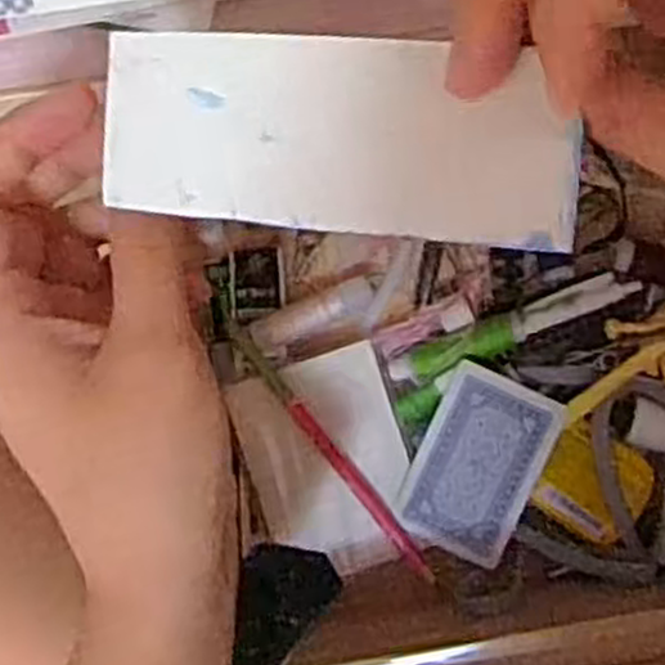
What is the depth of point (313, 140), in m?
0.249
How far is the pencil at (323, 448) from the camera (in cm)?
47.1
